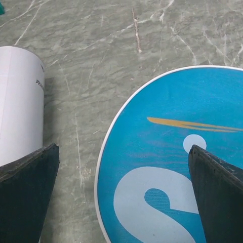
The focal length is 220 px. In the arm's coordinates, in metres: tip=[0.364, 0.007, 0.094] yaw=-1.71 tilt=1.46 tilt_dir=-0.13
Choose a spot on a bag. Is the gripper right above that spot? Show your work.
Bag: at (232, 127)
Spot straight below the gripper: (130, 174)
Error right in the image ~ 0.095 m
Error up in the image ~ 0.042 m
Image right, in the arm's axes = (cos(yaw), sin(yaw)) = (cos(-1.71), sin(-1.71)) = (-0.139, -0.990)
Image up, in the arm's axes = (-sin(yaw), cos(yaw)) = (0.990, -0.139)
Move = error right * image right + error up * image up = 0.095 * (-0.139, -0.990) + 0.042 * (0.990, -0.139) = (0.028, -0.100) m
New position = tip + move = (0.364, 0.007) + (0.028, -0.100) = (0.392, -0.093) m
Length of the move = sqrt(0.028**2 + (-0.100)**2) = 0.104 m
Lined up (within 0.02 m)? 0.104 >= 0.02, so no
